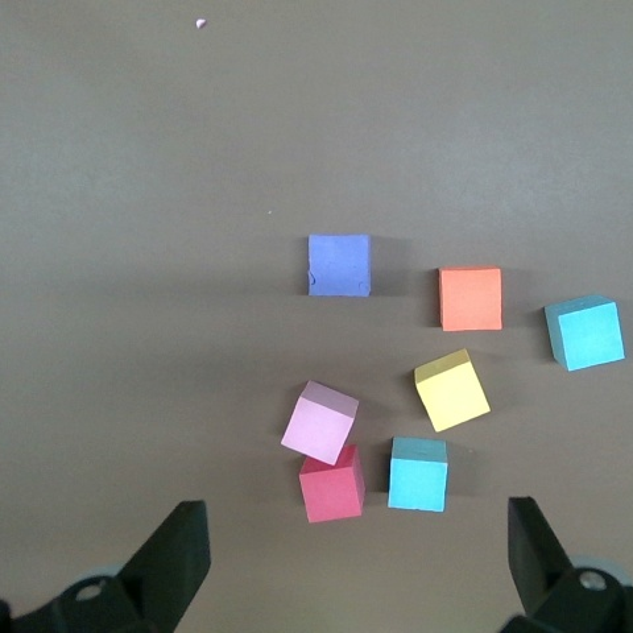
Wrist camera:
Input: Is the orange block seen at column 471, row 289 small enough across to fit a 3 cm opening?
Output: no
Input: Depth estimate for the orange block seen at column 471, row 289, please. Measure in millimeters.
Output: 508 mm.
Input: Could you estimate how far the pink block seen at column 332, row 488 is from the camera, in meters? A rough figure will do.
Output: I'd estimate 0.56 m.
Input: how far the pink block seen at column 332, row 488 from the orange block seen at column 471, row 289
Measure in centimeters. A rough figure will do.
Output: 26 cm or so.
